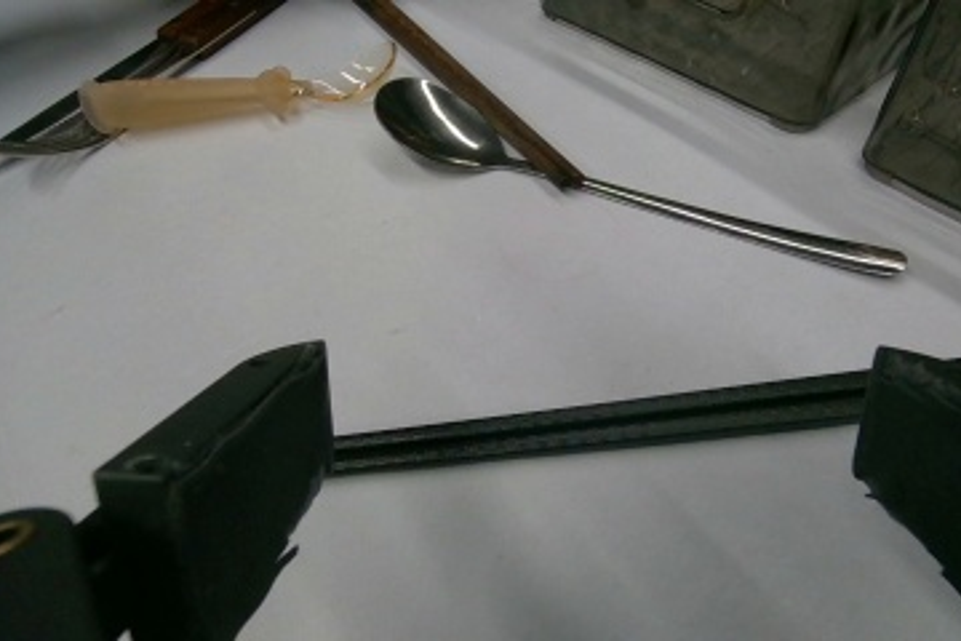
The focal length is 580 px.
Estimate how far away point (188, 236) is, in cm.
20.0
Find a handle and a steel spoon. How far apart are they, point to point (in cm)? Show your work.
Handle: pixel (153, 102), depth ≈ 23.0 cm
Steel spoon: pixel (433, 124), depth ≈ 20.4 cm
Gap in the image plane ≈ 11.8 cm
Depth gap = 23.0 - 20.4 = 2.6 cm
Total distance = √(gap in the image plane² + depth gap²) = √(11.8² + 2.6²) = 12.1 cm
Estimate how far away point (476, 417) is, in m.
0.149
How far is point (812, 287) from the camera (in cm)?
16.6
